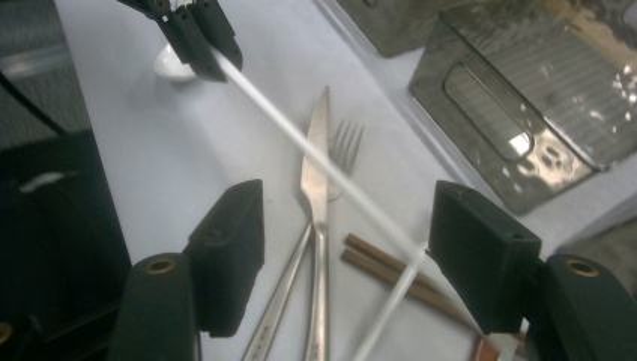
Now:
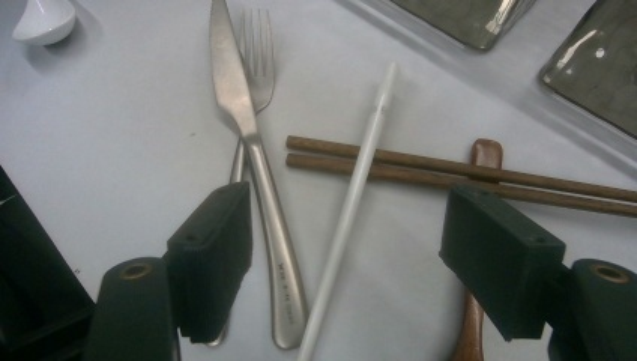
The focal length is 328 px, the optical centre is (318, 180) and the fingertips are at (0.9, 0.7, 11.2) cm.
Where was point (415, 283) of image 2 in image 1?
out of view
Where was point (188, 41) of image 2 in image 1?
[286, 118]
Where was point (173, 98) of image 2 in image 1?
[261, 164]
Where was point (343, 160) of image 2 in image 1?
[388, 270]
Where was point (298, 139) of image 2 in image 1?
[356, 239]
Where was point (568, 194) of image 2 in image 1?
out of view
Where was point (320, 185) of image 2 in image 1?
[364, 285]
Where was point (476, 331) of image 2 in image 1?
out of view
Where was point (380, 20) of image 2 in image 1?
[444, 157]
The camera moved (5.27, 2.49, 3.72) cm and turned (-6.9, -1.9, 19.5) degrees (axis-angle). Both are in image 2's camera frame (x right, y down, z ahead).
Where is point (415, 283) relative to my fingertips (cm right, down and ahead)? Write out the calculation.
Same point in image 1: out of view, so can't triangulate
Estimated depth ≈ 16.3 cm
Right of the camera = (x - centre x) · depth / focal length = (415 - 318) · 16.3 / 328 = 4.8 cm
Down from the camera = (y - centre y) · depth / focal length = (283 - 180) · 16.3 / 328 = 5.1 cm
From the fingertips = (right, down, depth) - fingertips = (4.8, 5.1, 16.3) - (0.9, 0.7, 11.2) = (3.9, 4.4, 5.1) cm
Would closing now pinch that exact spot? no
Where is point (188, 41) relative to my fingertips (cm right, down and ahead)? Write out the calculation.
Same point in image 1: (286, 118)
Lens distortion: small
Without the rotation = (286, 118) rotated by (6.9, 1.9, -19.5) degrees = (270, 90)
Disparity in x = 270 - 188 = 82 px
Pixels from centre = 270 - 318 = -48 px
Depth = (focal length · move right - pixels from centre · move ahead) / disparity = (328 · 5.27 - (-48) · 3.72) / 82 = (1728.56 - (-178.56)) / 82 = 1907.12 / 82 = 23.3 cm
Right of the camera = (x - centre x) · depth / focal length = (188 - 318) · 23.3 / 328 = -9.2 cm
Down from the camera = (y - centre y) · depth / focal length = (41 - 180) · 23.3 / 328 = -9.9 cm
From the fingertips = (right, down, depth) - fingertips = (-9.2, -9.9, 23.3) - (0.9, 0.7, 11.2) = (-10.1, -10.6, 12.1) cm
Would closing now pinch that exact spot? no
